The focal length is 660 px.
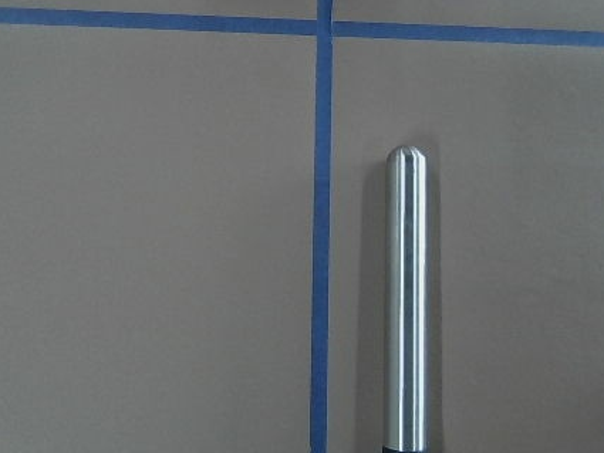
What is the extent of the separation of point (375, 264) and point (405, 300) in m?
0.029

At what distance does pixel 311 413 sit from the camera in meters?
0.393

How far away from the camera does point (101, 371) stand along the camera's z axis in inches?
15.26

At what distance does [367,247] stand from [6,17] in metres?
0.257

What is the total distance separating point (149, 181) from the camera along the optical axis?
0.393m

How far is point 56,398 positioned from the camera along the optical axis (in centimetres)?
38.5

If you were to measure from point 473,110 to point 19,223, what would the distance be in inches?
11.08

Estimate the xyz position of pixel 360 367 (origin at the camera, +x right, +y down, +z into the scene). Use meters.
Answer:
(0.035, 0.083, 0.396)

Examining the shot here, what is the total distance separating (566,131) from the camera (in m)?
0.409

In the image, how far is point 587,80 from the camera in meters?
0.411

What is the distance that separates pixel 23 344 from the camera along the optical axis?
1.265ft

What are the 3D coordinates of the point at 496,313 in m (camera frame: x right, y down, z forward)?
(0.118, 0.052, 0.402)

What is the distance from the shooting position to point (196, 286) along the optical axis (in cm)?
39.2

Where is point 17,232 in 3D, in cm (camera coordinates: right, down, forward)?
(-16.6, 0.3, 38.8)

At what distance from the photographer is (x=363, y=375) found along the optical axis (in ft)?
1.299

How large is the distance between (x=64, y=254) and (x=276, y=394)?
148 mm

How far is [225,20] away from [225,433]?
24.7 centimetres

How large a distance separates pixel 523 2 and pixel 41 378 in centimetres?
37.0
